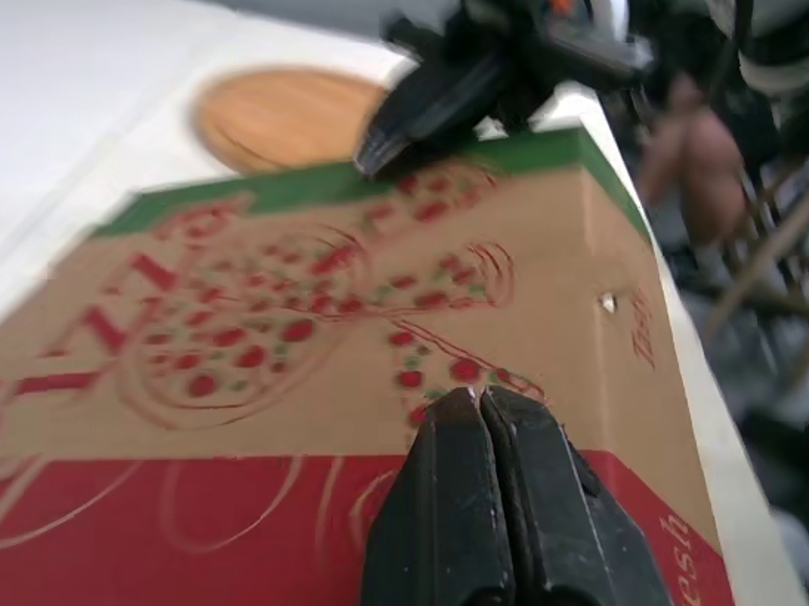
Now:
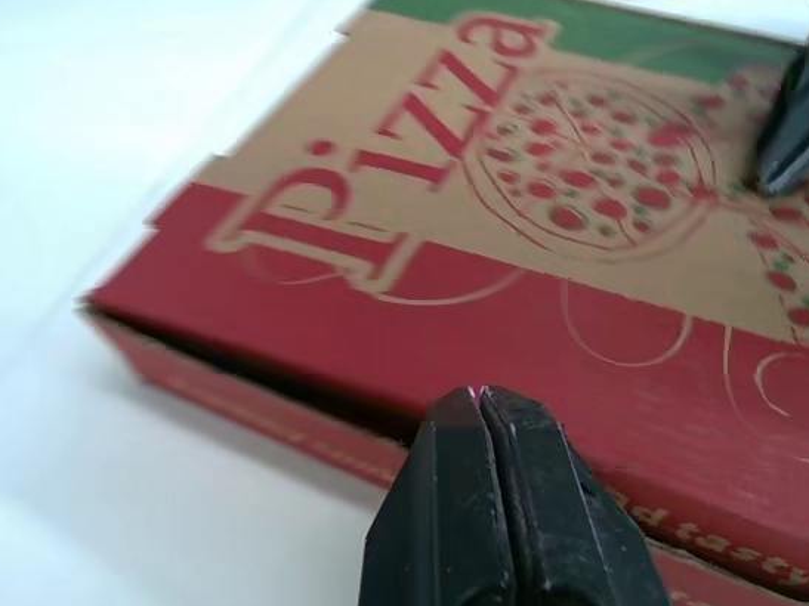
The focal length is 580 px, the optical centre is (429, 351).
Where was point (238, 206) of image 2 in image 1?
out of view
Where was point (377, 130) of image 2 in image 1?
[46, 353]
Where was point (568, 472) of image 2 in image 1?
on the gripper
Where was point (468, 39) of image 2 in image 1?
[164, 236]
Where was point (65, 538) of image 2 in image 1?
out of view
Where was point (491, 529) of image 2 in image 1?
on the gripper
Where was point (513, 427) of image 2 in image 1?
on the gripper
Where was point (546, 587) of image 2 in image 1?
on the gripper
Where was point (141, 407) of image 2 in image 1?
out of view
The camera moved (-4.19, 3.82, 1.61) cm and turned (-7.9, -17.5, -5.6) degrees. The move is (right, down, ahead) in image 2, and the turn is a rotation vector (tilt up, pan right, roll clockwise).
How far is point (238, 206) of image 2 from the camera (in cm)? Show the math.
Same point in image 1: out of view, so can't triangulate
Estimated depth ≈ 16.9 cm
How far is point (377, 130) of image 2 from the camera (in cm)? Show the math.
Same point in image 1: (46, 353)
Lens distortion: small
With the camera's turn undone = (46, 353) rotated by (7.9, 17.5, 5.6) degrees = (265, 252)
Disparity in y = 252 − 130 = 122 px
Pixels from centre = 252 − 351 = -99 px
Depth = (focal length × move down − pixels from centre × move ahead) ÷ disparity = (580 × 3.82 − (-99) × 1.61) ÷ 122 = (2215.6 − (-159.39)) ÷ 122 = 2374.99 ÷ 122 = 19.5 cm
